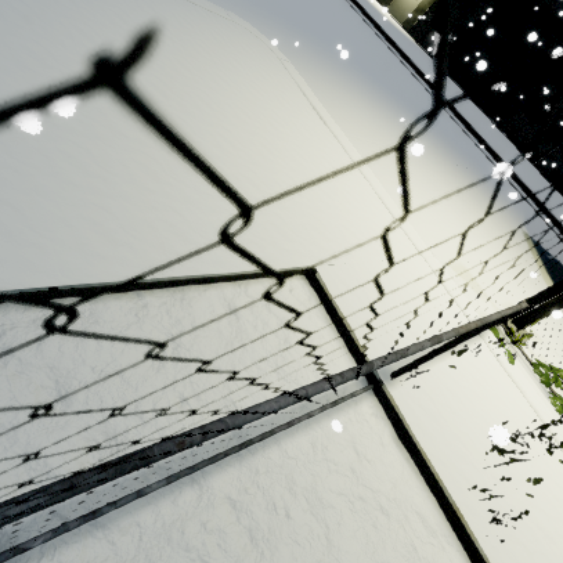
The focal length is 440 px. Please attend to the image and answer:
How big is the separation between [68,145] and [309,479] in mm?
2972

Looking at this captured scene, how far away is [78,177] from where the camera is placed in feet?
10.0

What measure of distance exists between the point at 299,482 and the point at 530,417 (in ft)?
12.0

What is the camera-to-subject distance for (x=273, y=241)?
421 cm

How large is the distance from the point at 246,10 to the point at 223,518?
9801 millimetres

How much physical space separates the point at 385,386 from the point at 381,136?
6906 mm

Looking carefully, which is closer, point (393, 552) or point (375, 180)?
point (393, 552)

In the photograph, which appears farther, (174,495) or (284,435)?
(284,435)

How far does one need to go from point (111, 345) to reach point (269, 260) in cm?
171

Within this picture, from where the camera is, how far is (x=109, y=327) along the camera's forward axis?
273 centimetres

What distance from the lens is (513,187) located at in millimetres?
15877

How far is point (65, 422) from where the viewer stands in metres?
2.26

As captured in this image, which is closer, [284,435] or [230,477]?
[230,477]

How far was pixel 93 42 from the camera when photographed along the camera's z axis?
4197mm

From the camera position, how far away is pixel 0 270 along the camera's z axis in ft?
7.55

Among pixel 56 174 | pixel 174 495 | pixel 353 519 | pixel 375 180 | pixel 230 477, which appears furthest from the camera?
pixel 375 180

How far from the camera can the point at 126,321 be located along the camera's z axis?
2.83 metres

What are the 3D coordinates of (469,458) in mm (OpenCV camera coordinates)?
(1614, 1533, 4231)

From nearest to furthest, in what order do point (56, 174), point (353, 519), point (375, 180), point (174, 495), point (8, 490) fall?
point (8, 490) < point (174, 495) < point (56, 174) < point (353, 519) < point (375, 180)

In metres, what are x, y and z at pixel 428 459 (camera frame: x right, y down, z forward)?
(1.22, 1.51, 4.08)

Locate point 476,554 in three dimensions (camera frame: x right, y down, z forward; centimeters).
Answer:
(143, 203, 369)

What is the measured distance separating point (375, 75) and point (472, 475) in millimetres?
12120

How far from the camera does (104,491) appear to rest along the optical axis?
222 cm
